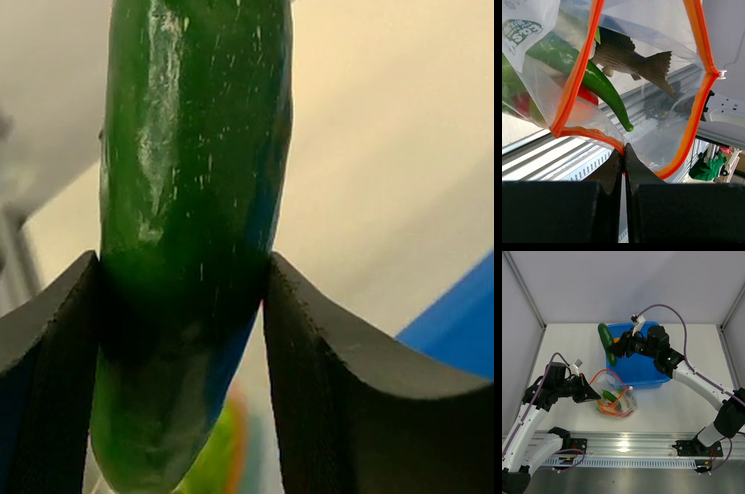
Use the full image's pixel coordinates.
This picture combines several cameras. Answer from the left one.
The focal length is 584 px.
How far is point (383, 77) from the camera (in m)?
0.55
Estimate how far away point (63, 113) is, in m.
0.70
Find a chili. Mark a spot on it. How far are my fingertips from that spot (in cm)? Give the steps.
Where the fingertips would meet: pixel (180, 267), depth ≈ 14.9 cm
Chili: pixel (194, 139), depth ≈ 11.5 cm
Forward = object depth - fingertip depth = 11.5 - 14.9 = -3.4 cm
Right of the fingertips ≈ 0.3 cm
Down from the fingertips ≈ -2.9 cm
Distance = √(forward² + right² + down²) = √((-3.4)² + 0.3² + (-2.9)²) = 4.5 cm
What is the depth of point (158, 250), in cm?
12.6
